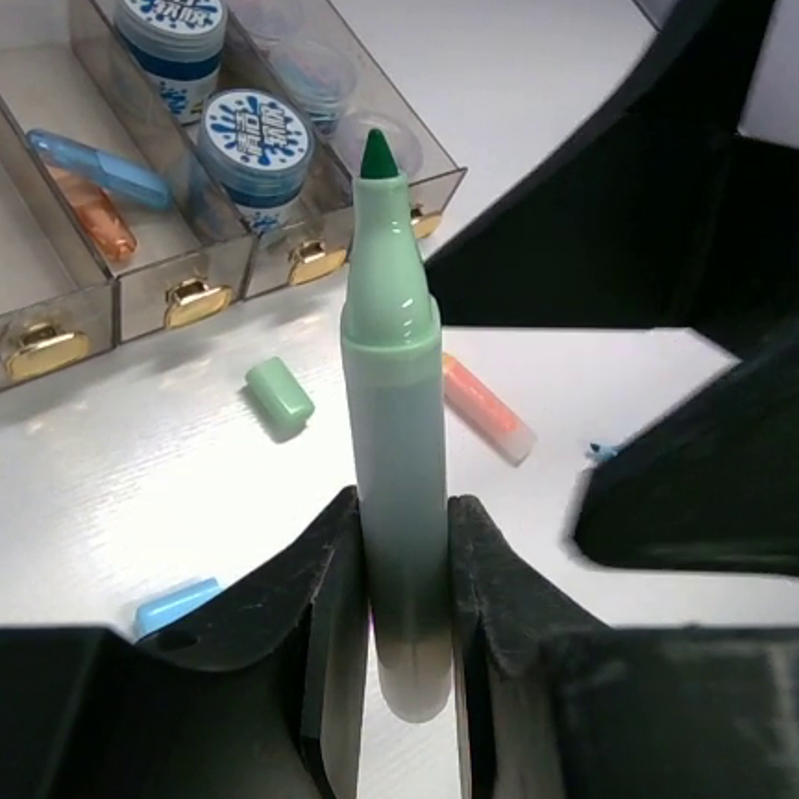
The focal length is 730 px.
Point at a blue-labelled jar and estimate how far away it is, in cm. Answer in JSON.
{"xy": [169, 19], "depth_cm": 42.2}
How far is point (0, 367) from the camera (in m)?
0.347
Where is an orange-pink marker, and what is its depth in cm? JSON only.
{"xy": [465, 393], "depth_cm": 46.5}
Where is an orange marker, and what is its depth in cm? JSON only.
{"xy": [95, 211], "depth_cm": 41.5}
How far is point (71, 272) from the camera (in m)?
0.402
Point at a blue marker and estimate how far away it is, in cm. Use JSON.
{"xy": [128, 180], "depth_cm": 41.6}
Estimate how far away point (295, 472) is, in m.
0.410
